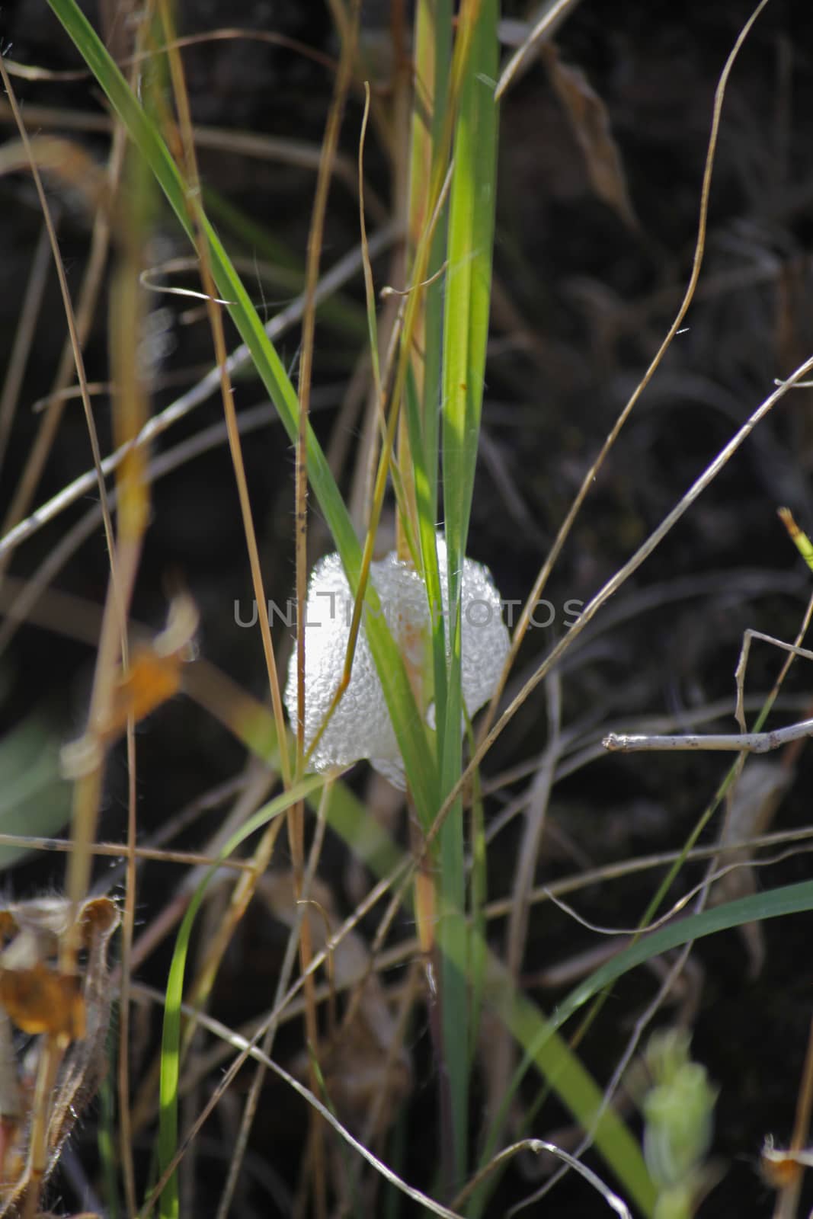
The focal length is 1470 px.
Query: Next: the spot at pixel x=447, y=743 or the orange-brown leaf fragment located at x=142, y=689, which is closer to the camera?
[1] the orange-brown leaf fragment located at x=142, y=689
[2] the spot at pixel x=447, y=743
Result: [1]
Query: Tell me how far into the scene the thin grass stalk located at x=127, y=529 sits, measured from the camera.
[1] 12.8cm
[2] 7.2cm
[3] 40.6cm
[4] 22.8cm
Result: [1]
Query: Between the spot at pixel x=30, y=1000 and the spot at pixel x=474, y=244, which is at greater depth?
[1] the spot at pixel x=30, y=1000
[2] the spot at pixel x=474, y=244
Result: [2]
Query: Depth estimate for the spot at pixel x=438, y=4, please.
[1] 7.6cm
[2] 16.8cm
[3] 3.5cm
Result: [2]
